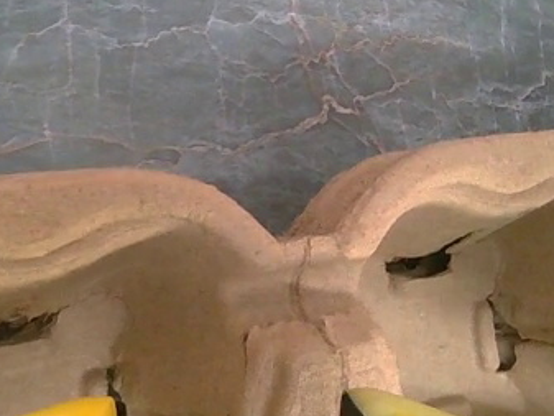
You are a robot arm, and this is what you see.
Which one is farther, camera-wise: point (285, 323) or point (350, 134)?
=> Point (350, 134)
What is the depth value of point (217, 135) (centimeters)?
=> ~18.8 centimetres
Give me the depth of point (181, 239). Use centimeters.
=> ~11.3 centimetres
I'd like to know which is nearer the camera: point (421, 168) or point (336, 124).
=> Point (421, 168)
